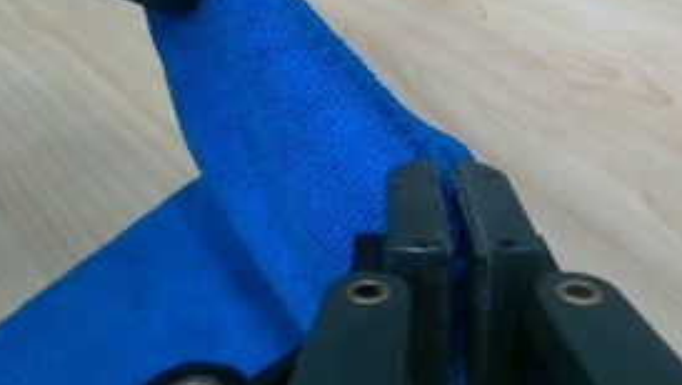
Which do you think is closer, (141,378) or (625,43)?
(141,378)

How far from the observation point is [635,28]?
0.25 metres

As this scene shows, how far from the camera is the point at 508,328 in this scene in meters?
0.08

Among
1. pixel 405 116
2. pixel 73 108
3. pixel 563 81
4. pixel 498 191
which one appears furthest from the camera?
pixel 73 108

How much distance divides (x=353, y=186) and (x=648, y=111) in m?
0.16

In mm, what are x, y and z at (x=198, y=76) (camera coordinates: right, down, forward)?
(-41, -34, 161)

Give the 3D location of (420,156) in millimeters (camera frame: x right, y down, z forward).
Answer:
(17, -8, 114)

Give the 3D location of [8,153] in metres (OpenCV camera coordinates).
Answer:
(-0.161, -0.019, 0.281)

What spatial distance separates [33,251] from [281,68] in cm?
15.9

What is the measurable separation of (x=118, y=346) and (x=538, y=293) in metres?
0.17

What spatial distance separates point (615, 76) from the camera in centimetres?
23.1

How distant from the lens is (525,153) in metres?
0.22

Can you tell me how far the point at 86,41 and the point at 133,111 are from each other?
0.256ft

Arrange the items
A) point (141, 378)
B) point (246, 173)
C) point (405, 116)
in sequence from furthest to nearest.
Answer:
point (141, 378) > point (246, 173) > point (405, 116)

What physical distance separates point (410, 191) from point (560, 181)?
136 mm

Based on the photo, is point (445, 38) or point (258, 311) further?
point (445, 38)

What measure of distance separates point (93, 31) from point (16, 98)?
0.06 m

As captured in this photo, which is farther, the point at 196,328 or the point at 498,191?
the point at 196,328

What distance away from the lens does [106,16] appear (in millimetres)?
337

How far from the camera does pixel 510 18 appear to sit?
0.877ft

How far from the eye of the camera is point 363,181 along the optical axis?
12.0cm

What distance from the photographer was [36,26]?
0.34 metres

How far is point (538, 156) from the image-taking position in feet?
0.70
